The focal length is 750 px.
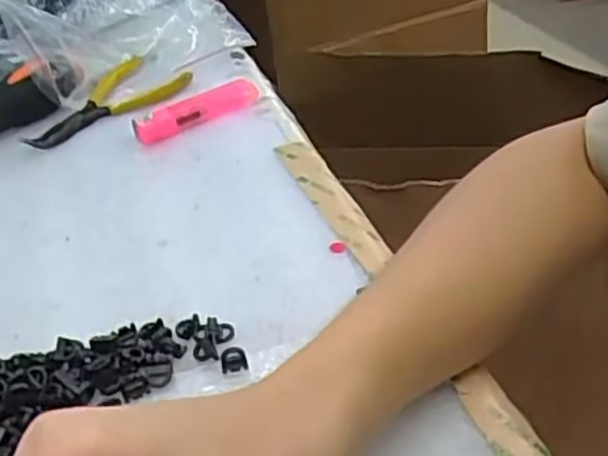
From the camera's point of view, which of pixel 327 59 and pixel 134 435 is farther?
pixel 327 59

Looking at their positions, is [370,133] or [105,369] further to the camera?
[370,133]

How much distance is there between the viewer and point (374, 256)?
33.8cm

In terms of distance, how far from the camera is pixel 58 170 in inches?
16.89

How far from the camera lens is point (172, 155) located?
0.430 m

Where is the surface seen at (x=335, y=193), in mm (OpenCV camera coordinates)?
(16, -18, 383)

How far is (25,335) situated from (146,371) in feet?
0.221

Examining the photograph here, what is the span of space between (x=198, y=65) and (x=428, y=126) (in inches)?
27.16

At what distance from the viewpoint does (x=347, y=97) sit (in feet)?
3.662

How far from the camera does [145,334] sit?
30.4cm

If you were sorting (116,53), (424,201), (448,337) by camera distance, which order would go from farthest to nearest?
(424,201), (116,53), (448,337)

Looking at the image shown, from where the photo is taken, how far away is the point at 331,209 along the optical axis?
370 mm

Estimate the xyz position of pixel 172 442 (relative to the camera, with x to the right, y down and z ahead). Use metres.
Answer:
(-0.030, 0.050, 0.174)

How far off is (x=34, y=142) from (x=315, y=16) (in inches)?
37.96

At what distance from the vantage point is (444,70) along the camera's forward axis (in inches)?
41.06

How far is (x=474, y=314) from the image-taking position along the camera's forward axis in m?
0.260

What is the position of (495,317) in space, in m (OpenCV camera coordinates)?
(0.069, 0.032, 0.268)

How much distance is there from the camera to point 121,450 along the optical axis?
170 millimetres

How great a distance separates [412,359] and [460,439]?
0.133 feet

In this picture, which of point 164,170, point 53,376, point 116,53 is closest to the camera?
point 53,376

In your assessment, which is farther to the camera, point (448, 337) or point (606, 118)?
point (606, 118)

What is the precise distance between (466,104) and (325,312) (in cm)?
85.4

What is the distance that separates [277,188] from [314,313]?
0.101 metres
